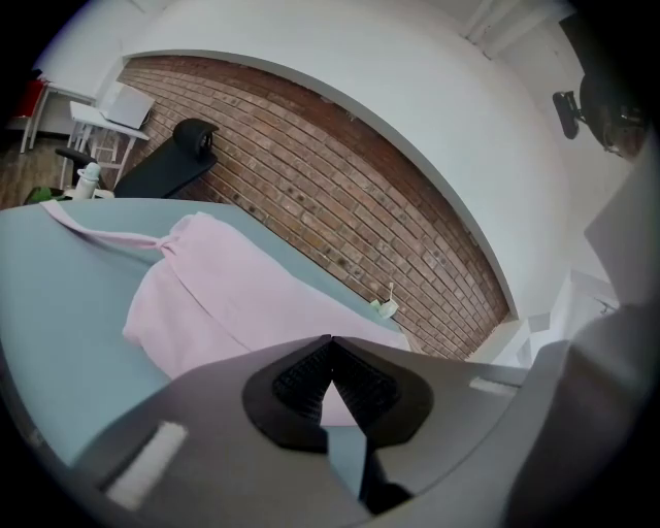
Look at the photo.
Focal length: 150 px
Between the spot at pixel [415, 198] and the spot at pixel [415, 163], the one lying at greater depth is the spot at pixel [415, 198].
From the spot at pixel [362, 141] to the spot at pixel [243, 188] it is 23.7 inches.
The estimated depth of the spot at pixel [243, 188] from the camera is 25.8 inches.
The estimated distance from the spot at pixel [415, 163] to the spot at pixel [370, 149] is 8.5 inches.
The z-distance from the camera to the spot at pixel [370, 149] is 24.4 inches.
